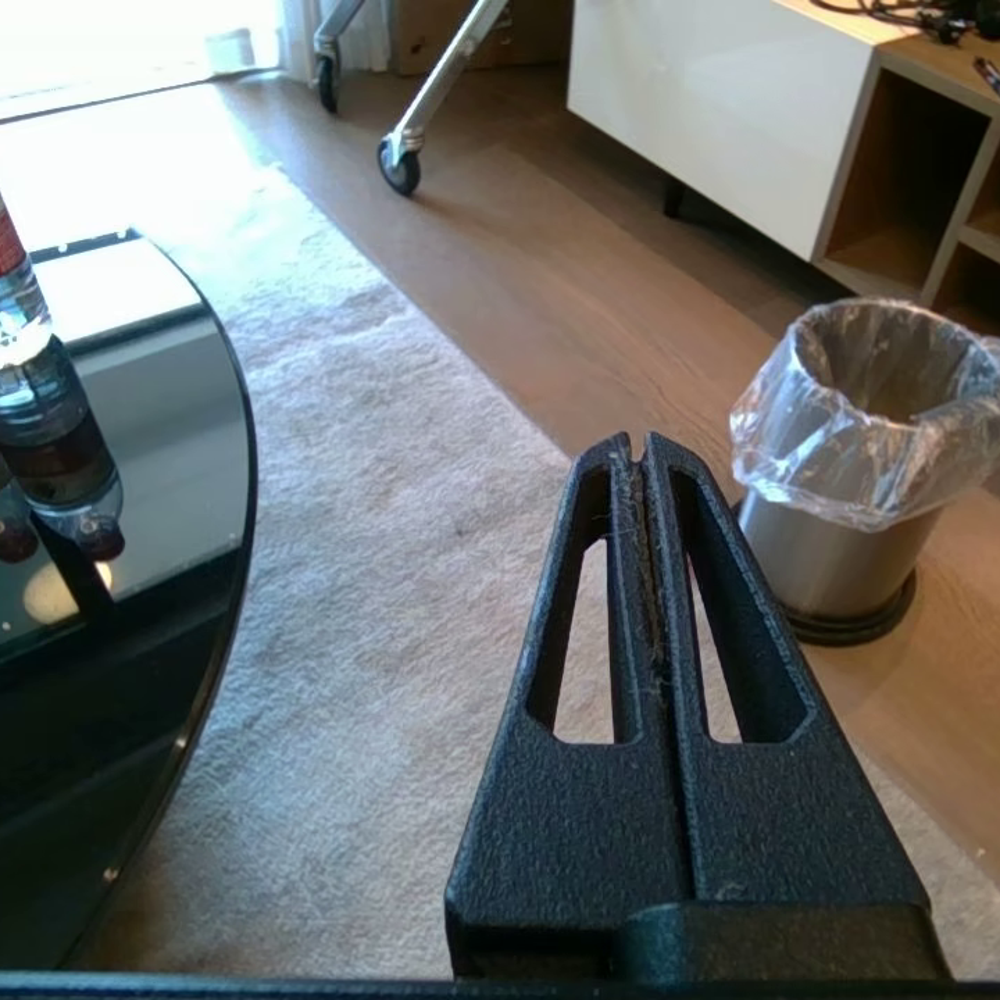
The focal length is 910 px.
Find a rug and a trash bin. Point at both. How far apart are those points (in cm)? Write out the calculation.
Rug: pixel (289, 870), depth ≈ 79.1 cm
Trash bin: pixel (845, 470), depth ≈ 75.9 cm
Gap in the image plane ≈ 58.8 cm
Depth gap = 79.1 - 75.9 = 3.2 cm
Total distance = sqrt(gap in the image plane^2 + depth gap^2) = sqrt(58.8^2 + 3.2^2) = 58.9 cm
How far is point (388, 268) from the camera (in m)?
1.43
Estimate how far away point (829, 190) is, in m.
1.24
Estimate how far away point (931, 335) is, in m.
0.89
